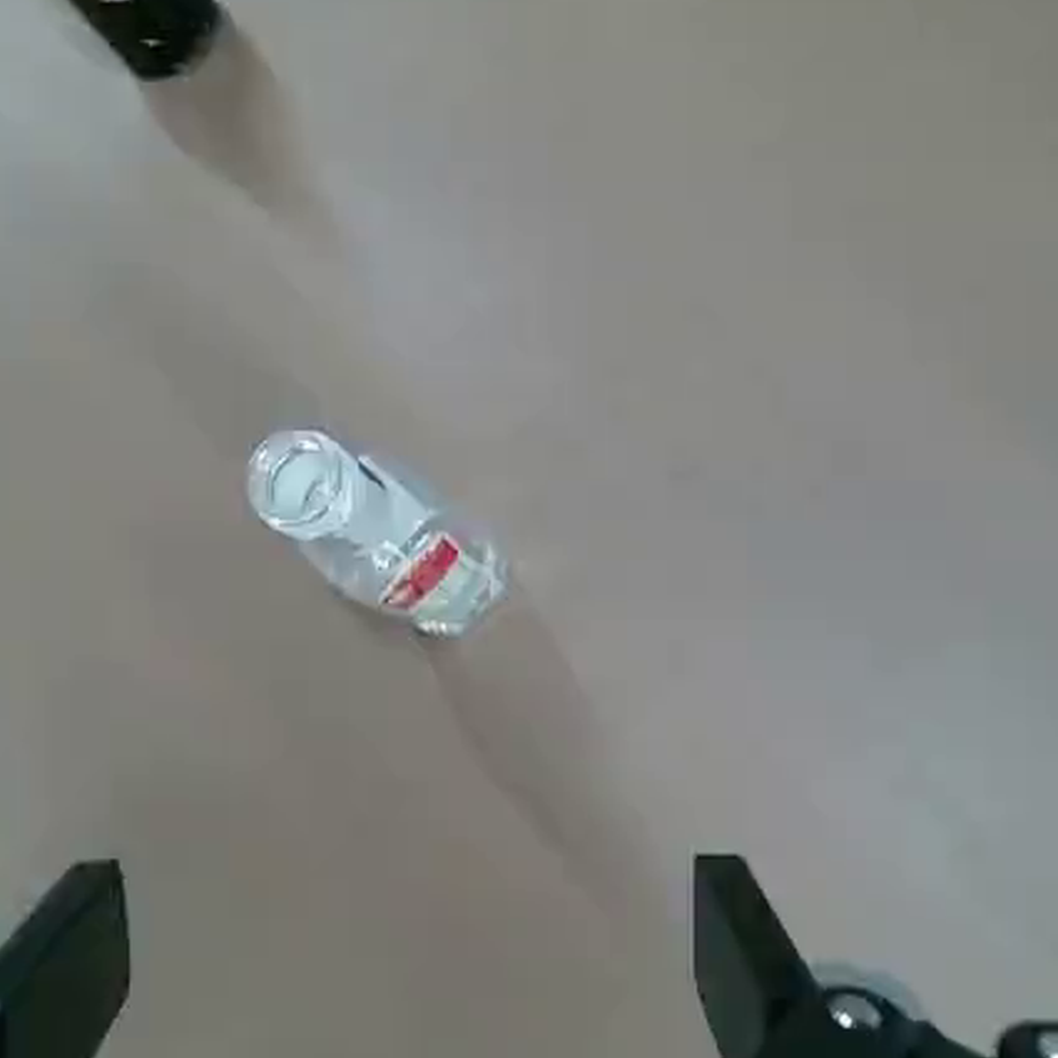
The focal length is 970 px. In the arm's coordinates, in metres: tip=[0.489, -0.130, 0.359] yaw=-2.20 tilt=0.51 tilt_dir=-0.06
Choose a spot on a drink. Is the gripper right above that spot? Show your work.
Drink: at (387, 546)
Going straight down, the gripper lands at: (664, 837)
Offset right in the image: about -0.094 m
Offset up in the image: about 0.121 m
Image right, in the arm's axes = (cos(yaw), sin(yaw)) = (cos(-2.20), sin(-2.20)) = (-0.589, -0.808)
Image up, in the arm's axes = (-sin(yaw), cos(yaw)) = (0.808, -0.589)
Move = offset right * image right + offset up * image up = -0.094 * (-0.589, -0.808) + 0.121 * (0.808, -0.589) = (0.153, 0.005) m
Target = tip + move = (0.489, -0.130) + (0.153, 0.005) = (0.642, -0.125) m
Distance to move = sqrt(0.153^2 + 0.005^2) = 0.153 m
Lined up (within 0.02 m)? 0.153 >= 0.02, so no
